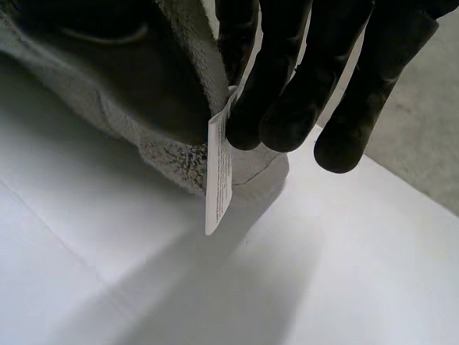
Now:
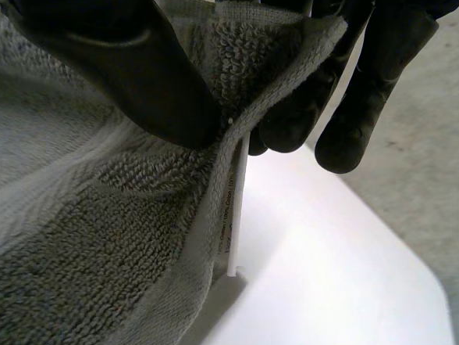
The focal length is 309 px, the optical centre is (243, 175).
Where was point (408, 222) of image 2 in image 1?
[430, 178]
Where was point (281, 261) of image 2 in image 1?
[322, 211]
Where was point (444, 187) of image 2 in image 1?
[457, 137]
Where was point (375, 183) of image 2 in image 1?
[391, 147]
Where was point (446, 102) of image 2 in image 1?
[442, 59]
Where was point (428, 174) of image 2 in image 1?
[439, 129]
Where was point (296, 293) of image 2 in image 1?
[341, 234]
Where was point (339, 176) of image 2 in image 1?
hidden
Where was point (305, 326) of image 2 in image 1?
[355, 257]
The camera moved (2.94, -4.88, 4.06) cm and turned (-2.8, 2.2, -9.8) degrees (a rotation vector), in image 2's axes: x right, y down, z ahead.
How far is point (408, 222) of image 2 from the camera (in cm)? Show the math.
In image 1: (430, 178)
Lens distortion: small
Without the rotation = (430, 178) rotated by (2.8, -2.2, 9.8) degrees = (412, 193)
Disparity in y = 193 − 222 = -29 px
Pixels from centre = 193 − 175 = 18 px
Depth = (focal length × move down − pixels from centre × move ahead) ÷ disparity = (309 × (-4.88) − 18 × 4.06) ÷ (-29) = (-1507.92 − 73.08) ÷ (-29) = -1581 ÷ (-29) = 54.5 cm
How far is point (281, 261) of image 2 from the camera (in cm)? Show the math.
In image 1: (322, 211)
Lens distortion: small
Without the rotation = (322, 211) rotated by (2.8, -2.2, 9.8) degrees = (303, 207)
Disparity in y = 207 − 261 = -54 px
Pixels from centre = 207 − 175 = 32 px
Depth = (focal length × move down − pixels from centre × move ahead) ÷ disparity = (309 × (-4.88) − 32 × 4.06) ÷ (-54) = (-1507.92 − 129.92) ÷ (-54) = -1637.84 ÷ (-54) = 30.3 cm
